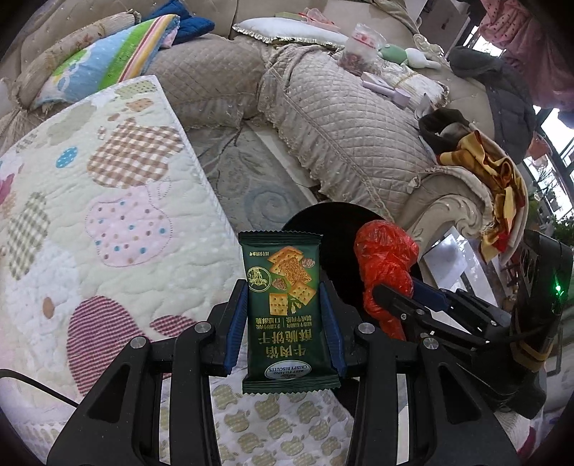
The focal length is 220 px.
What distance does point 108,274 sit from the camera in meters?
0.144

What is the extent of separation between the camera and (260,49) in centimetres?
85.2

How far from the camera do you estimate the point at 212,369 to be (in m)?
0.065

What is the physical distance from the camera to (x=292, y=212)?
839 mm

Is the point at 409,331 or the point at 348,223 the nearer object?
the point at 409,331

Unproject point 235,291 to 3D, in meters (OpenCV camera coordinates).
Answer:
(-0.024, 0.028, 0.105)

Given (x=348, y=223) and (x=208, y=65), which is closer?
(x=348, y=223)

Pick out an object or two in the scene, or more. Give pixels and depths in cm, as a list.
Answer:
- table (108, 201): 17.1 cm

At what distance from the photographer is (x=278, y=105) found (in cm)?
89.0

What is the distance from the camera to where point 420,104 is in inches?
27.18

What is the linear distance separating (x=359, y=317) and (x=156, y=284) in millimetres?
150

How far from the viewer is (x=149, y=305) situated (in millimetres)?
144

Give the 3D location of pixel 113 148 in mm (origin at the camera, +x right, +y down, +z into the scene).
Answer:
(-215, -108, 201)

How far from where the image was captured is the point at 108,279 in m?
0.142

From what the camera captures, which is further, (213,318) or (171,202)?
(171,202)

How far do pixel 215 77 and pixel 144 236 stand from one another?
896mm

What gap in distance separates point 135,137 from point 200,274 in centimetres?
20.4

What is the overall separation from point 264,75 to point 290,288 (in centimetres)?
104.7
